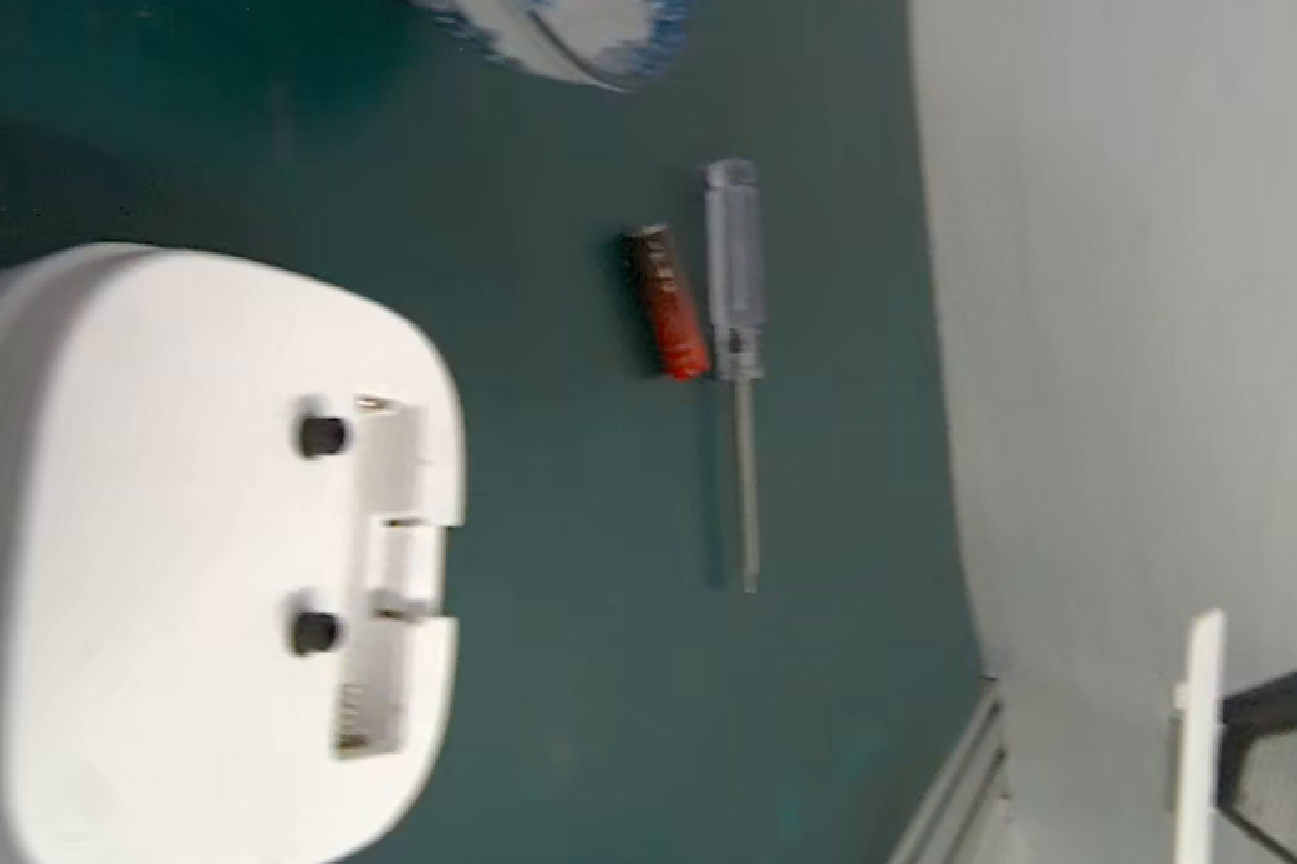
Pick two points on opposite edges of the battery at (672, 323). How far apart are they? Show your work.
Actual span ≈ 4.8 cm
Opposite edges: (642, 227), (691, 380)
Apparent span = √((691 - 642)² + (380 - 227)²) = 161 px
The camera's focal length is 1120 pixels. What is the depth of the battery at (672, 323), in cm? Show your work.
Distance = focal length · actual span / apparent span = 1120 · 4.8 / 161 = 33.4 cm
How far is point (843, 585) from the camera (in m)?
0.494
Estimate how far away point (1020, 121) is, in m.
0.673
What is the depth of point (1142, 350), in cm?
65.6
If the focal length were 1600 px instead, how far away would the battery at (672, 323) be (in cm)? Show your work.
Distance = focal length · actual span / apparent span = 1600 · 4.8 / 161 = 47.7 cm
